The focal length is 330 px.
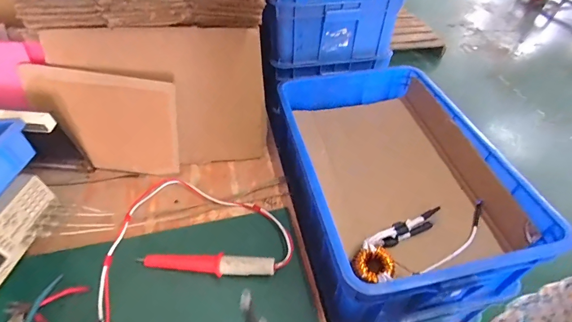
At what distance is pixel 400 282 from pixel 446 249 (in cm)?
32.3

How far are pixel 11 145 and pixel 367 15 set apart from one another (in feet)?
3.009

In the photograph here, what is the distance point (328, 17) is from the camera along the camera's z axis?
0.966 metres

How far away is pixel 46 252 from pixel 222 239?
0.326 meters

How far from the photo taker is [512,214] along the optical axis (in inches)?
26.53

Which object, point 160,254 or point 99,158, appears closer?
point 160,254

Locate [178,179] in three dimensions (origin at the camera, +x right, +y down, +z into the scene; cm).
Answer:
(-25.6, 4.3, 78.4)

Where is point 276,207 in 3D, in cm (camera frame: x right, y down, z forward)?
(-2.0, 10.4, 73.0)

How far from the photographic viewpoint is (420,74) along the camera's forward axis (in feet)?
2.997

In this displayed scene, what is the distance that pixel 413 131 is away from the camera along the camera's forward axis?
0.903m

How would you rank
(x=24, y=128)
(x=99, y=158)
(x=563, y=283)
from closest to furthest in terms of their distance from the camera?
1. (x=563, y=283)
2. (x=24, y=128)
3. (x=99, y=158)

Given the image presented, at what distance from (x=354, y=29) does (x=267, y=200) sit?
600 millimetres

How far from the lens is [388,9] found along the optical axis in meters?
0.975

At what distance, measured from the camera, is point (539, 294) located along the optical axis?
1.173ft

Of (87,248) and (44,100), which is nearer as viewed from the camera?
(87,248)

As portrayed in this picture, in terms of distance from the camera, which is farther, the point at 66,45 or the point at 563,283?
the point at 66,45

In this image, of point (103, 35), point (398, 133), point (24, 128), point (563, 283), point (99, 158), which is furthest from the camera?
point (398, 133)

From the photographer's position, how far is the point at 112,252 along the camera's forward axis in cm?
60.9

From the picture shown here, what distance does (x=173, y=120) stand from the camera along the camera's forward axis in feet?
2.402

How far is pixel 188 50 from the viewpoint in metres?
0.712

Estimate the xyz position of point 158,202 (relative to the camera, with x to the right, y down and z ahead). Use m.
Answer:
(-0.282, 0.091, 0.730)

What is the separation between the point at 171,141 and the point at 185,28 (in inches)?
9.70

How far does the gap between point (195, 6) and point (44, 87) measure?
0.355m
